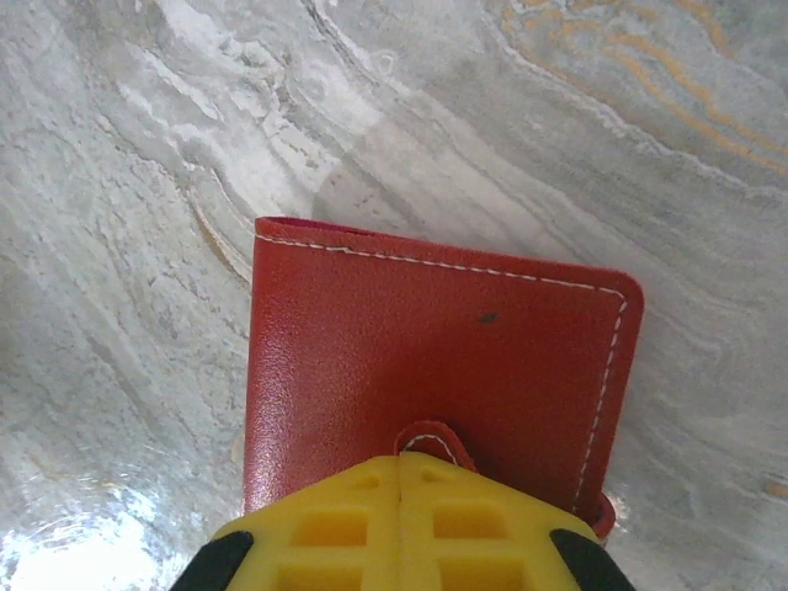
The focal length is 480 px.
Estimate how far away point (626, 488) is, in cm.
9.4
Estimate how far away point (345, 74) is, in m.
0.099
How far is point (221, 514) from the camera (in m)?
0.138
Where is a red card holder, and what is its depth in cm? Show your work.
Location: (384, 333)
Opposite edges: (249, 363), (626, 381)
Apparent size = sqrt((626 - 249)**2 + (381 - 363)**2) = 377 px
Actual size ~ 7.4 cm
Distance from the camera = focal length * actual size / apparent size = 480 * 7.4 / 377 = 9.4 cm
